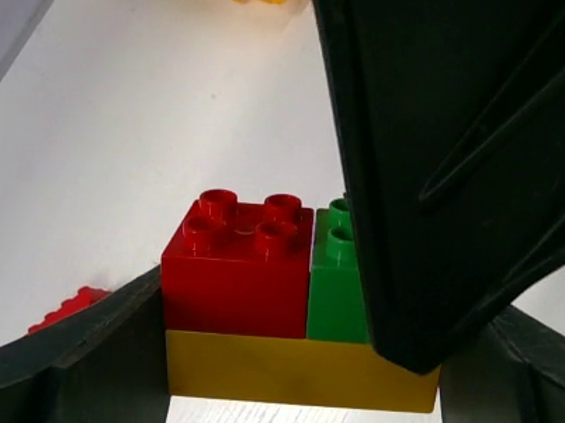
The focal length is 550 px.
[request] Would you need to slide right to line up with the red square studded brick at (236, 262)? Yes or no?
[reply] No
[request] The gripper tips — how far from the green square studded brick at (335, 280)?
[reply] 33 mm
[request] Range to the long yellow plastic brick at (301, 370)?
[reply] 127 mm
[request] What lateral offset do the fingertips have to make up to be aligned with the long yellow plastic brick at (301, 370)?
[reply] Right 1 mm
